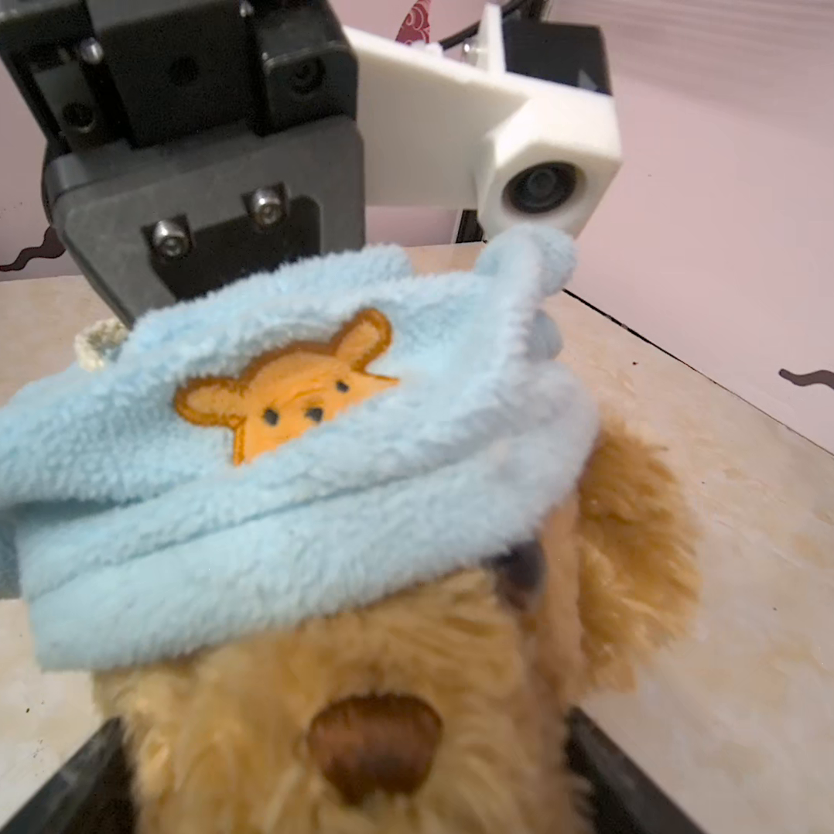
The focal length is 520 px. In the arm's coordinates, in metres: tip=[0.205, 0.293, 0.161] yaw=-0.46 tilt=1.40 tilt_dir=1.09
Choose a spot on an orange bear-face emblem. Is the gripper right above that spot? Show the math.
Orange bear-face emblem: at (303, 381)
Where the gripper would land: (335, 736)
Gap right in the image ≈ -0.012 m
Gap up in the image ≈ 0.026 m
Image right, in the arm's axes = (cos(yaw), sin(yaw)) = (cos(-0.46), sin(-0.46)) = (0.896, -0.444)
Image up, in the arm's axes = (-sin(yaw), cos(yaw)) = (0.444, 0.896)
Move = gap right × image right + gap up × image up = -0.012 × (0.896, -0.444) + 0.026 × (0.444, 0.896) = (0.001, 0.029) m
Goal = tip + move = (0.205, 0.293) + (0.001, 0.029) = (0.206, 0.322) m
Distance to move = √(0.001² + 0.029²) = 0.029 m
Lined up (within 0.02 m)? 0.029 ≥ 0.02, so no
